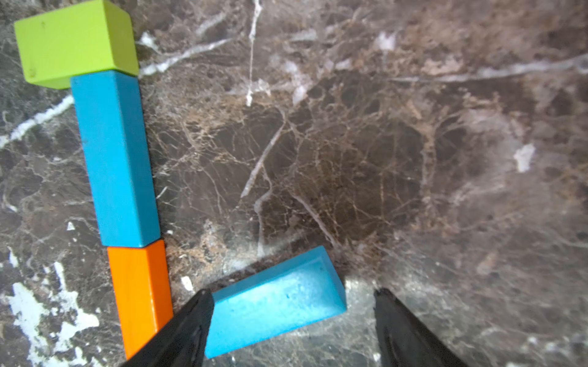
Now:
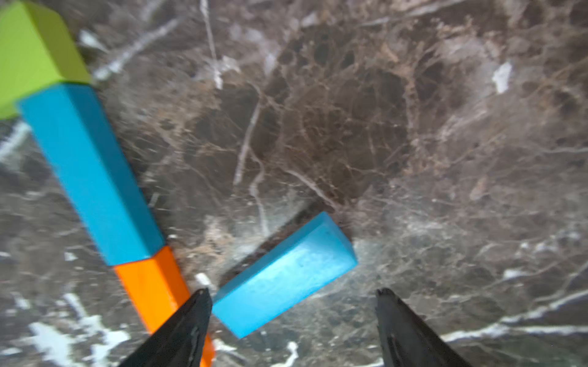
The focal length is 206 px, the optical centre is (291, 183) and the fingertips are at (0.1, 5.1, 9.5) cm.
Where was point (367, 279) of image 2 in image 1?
[353, 331]
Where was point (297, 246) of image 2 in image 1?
[288, 274]
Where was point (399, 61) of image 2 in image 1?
[422, 118]
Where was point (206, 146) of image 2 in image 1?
[224, 155]
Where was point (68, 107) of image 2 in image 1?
[112, 92]
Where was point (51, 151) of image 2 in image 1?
[85, 125]
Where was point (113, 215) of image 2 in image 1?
[121, 197]
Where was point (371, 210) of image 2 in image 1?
[370, 257]
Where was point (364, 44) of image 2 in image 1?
[391, 96]
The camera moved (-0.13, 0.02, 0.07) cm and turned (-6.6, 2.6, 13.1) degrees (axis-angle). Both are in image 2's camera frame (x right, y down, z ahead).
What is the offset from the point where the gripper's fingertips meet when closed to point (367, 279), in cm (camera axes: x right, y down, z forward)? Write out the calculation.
In image 1: (353, 331)
Lens distortion: small
Corrected for the turn = (353, 331) rotated by (6.6, -2.6, -13.1) degrees = (366, 281)
Disparity in y = 281 - 279 = 2 px, too small to triangulate
Estimated depth ≈ 12.7 cm
Right of the camera ≈ 4.7 cm
Down from the camera ≈ 5.5 cm
Offset = (right, down, depth) - fingertips = (4.7, 5.5, 12.7) - (0.1, 5.1, 9.5) = (4.6, 0.4, 3.2) cm
Would the fingertips close on that exact spot? no
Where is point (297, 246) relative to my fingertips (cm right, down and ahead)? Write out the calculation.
In image 1: (288, 274)
Lens distortion: small
Corrected for the turn = (288, 274) rotated by (6.6, -2.6, -13.1) degrees = (296, 246)
Disparity in x = 296 - 297 = -1 px, too small to triangulate
Estimated depth ≈ 10.6 cm
Right of the camera ≈ 0.3 cm
Down from the camera ≈ 3.0 cm
Offset = (right, down, depth) - fingertips = (0.3, 3.0, 10.6) - (0.1, 5.1, 9.5) = (0.2, -2.1, 1.1) cm
Would the fingertips close on that exact spot? no
